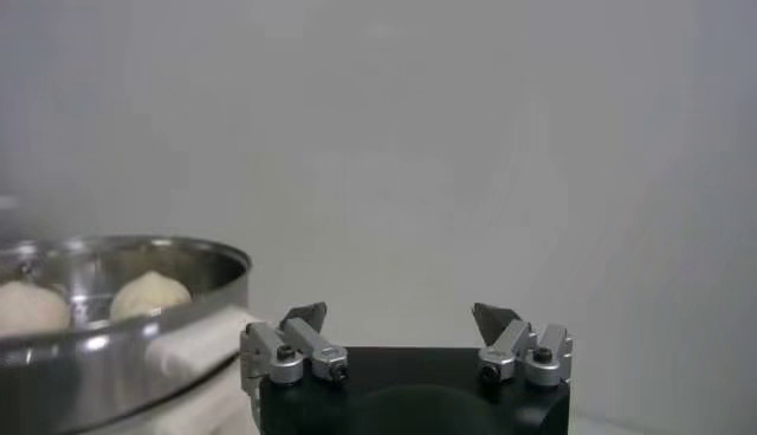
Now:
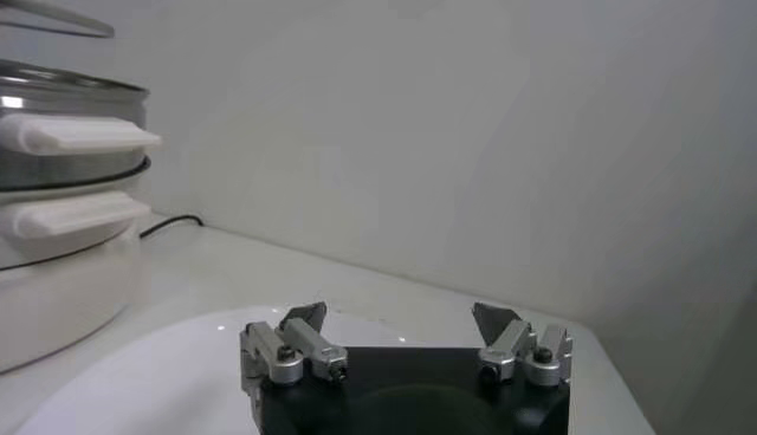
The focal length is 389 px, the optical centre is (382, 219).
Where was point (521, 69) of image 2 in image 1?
[613, 191]
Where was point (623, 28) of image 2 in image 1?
[729, 142]
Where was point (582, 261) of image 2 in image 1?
[728, 399]
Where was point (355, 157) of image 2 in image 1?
[442, 289]
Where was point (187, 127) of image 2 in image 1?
[277, 265]
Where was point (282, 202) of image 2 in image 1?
[370, 335]
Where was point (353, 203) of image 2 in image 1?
[444, 335]
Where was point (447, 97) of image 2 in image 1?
[535, 225]
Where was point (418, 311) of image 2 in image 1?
out of view
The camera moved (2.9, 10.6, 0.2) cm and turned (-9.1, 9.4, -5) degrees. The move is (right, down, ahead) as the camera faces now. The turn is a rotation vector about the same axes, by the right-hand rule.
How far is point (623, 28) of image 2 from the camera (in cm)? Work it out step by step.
In image 1: (729, 142)
Lens distortion: small
Without the rotation = (729, 142) rotated by (9.1, -9.4, 5) degrees = (645, 115)
Shift in y = 115 - 28 = 87 px
Pixels from centre = 115 - 219 = -104 px
Depth = (focal length * move down - pixels from centre * move ahead) / shift = (389 * 10.6 - (-104) * 0.2) / 87 = (4123.4 - (-20.8)) / 87 = 4144.2 / 87 = 47.6 cm
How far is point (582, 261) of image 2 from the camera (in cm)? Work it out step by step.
In image 1: (728, 399)
Lens distortion: small
Without the rotation = (728, 399) rotated by (9.1, -9.4, 5) degrees = (601, 335)
Shift in y = 335 - 261 = 74 px
Pixels from centre = 335 - 219 = 116 px
Depth = (focal length * move down - pixels from centre * move ahead) / shift = (389 * 10.6 - 116 * 0.2) / 74 = (4123.4 - 23.2) / 74 = 4100.2 / 74 = 55.4 cm
